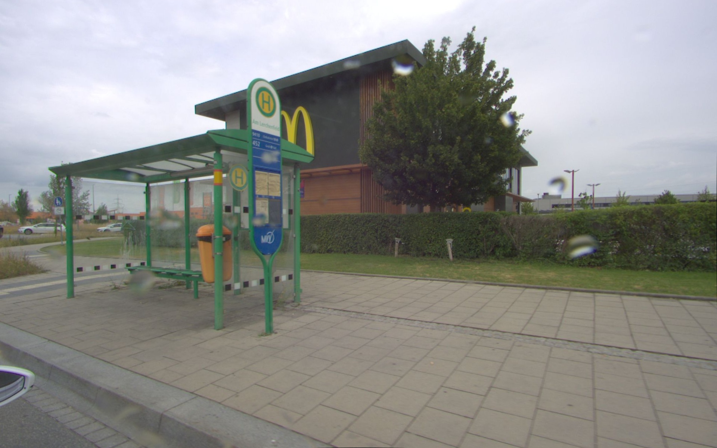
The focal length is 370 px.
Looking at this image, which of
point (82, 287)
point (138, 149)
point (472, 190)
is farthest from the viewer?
point (472, 190)

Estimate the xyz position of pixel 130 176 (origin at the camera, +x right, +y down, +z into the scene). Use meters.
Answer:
(-4.93, -1.13, 7.93)

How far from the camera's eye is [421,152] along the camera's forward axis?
34.9 ft

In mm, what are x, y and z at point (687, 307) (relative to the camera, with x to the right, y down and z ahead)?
(4577, 1028, 5113)

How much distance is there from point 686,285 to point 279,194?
714 cm

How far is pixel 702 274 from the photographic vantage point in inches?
302

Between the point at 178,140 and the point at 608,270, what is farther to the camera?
the point at 608,270

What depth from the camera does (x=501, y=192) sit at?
11.9 m

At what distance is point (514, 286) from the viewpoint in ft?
22.2

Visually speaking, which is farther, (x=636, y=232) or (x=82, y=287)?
(x=636, y=232)

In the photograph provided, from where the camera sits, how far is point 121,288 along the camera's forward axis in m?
7.77

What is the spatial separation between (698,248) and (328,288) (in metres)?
8.18

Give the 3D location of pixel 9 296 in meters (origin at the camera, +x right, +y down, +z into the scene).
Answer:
(-6.92, 1.26, 7.26)

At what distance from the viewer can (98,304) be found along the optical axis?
20.7 feet

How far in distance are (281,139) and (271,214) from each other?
0.94 metres

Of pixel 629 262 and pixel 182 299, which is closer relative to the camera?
pixel 182 299

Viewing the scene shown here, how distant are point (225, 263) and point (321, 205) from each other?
16729 mm

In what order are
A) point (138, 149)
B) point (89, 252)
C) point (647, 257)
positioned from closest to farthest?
point (138, 149)
point (647, 257)
point (89, 252)

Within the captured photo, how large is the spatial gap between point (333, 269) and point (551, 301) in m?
5.14

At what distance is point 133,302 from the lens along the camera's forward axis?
20.8 ft

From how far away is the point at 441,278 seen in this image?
768cm

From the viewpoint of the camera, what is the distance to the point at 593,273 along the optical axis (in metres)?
7.82

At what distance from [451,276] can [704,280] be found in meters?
4.53
